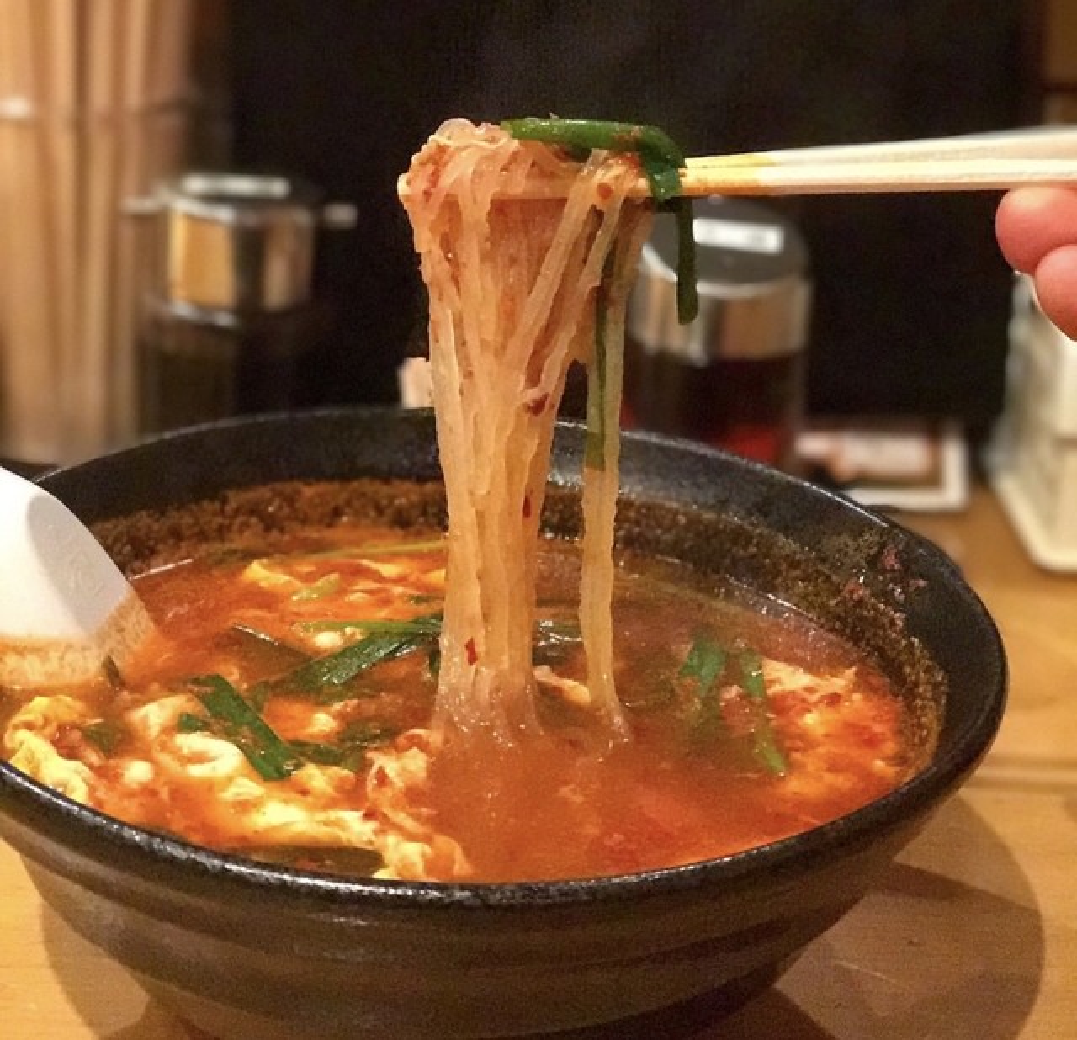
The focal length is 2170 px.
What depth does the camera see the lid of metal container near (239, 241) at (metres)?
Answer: 0.741 metres from the camera.
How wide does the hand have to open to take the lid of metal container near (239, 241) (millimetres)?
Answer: I'd put it at 67 millimetres.
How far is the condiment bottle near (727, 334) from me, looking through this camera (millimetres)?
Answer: Approximately 727 millimetres.
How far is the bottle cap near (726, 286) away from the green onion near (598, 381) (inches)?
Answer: Looks like 8.8 inches.
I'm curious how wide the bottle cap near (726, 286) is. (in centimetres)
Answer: Around 6.3 centimetres across.
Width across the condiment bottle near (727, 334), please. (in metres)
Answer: I'd estimate 0.061 metres.
